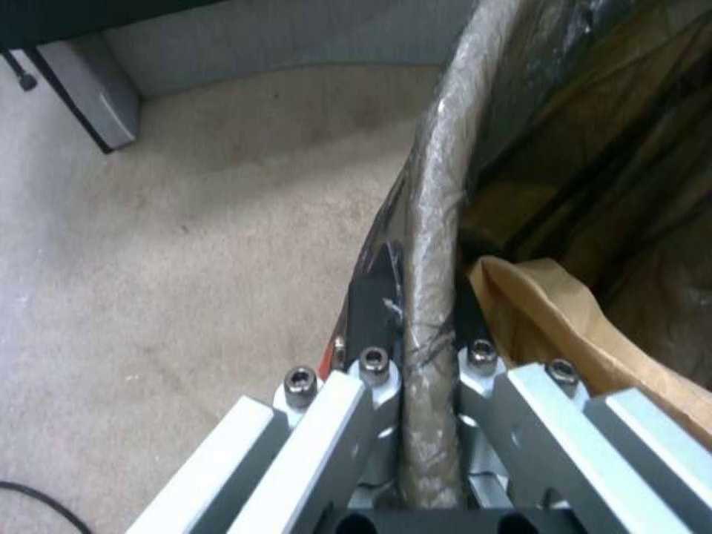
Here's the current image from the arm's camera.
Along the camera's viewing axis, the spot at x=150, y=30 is 59.4 cm out.
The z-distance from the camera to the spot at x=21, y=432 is 45.3 cm.
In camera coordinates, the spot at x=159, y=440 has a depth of 42.9 cm.
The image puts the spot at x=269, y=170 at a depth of 58.1 cm.
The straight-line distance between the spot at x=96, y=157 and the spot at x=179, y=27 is 22.8 cm.
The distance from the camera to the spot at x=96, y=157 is 63.1 cm.
